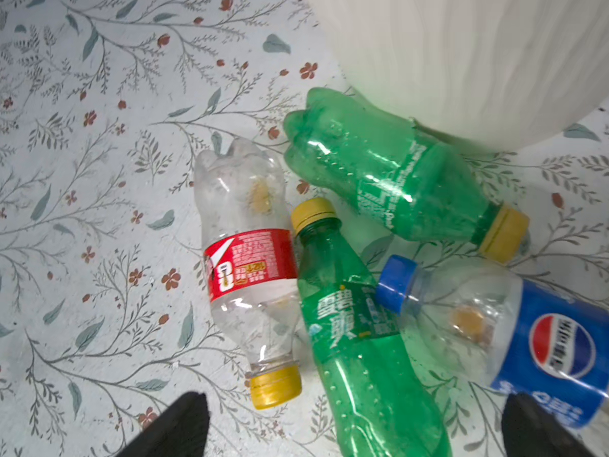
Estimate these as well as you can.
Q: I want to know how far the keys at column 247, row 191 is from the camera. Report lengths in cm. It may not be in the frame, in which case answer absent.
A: absent
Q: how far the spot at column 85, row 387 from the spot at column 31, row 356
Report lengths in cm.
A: 6.7 cm
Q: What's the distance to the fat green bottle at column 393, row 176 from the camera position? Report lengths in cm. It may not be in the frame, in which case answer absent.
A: 18.6 cm
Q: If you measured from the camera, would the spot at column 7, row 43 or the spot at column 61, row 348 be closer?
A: the spot at column 61, row 348
